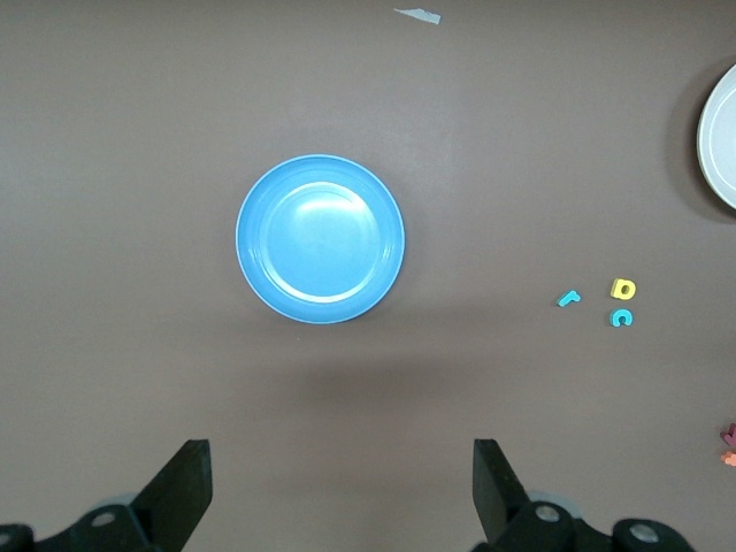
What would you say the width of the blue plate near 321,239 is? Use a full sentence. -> The blue plate near 321,239 is roughly 199 mm across.
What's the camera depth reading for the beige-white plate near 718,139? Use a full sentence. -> As far as I can tell, the beige-white plate near 718,139 is 524 mm from the camera.
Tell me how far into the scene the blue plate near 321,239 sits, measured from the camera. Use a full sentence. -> The blue plate near 321,239 lies at roughly 540 mm from the camera.
